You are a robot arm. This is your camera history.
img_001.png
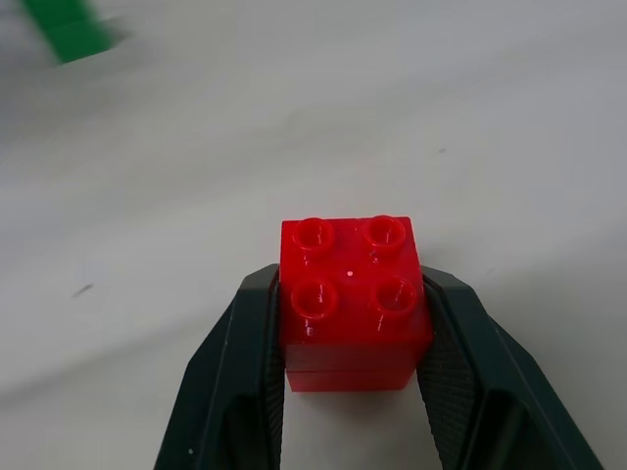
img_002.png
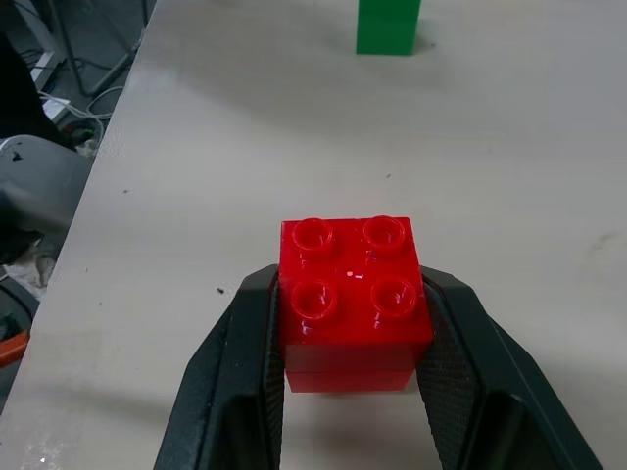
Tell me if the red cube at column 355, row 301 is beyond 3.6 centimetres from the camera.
Yes
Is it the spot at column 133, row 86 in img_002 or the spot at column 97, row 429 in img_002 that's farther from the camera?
The spot at column 133, row 86 in img_002
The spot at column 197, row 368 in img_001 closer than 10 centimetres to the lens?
Yes
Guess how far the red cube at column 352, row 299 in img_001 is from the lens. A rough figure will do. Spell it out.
Eight centimetres
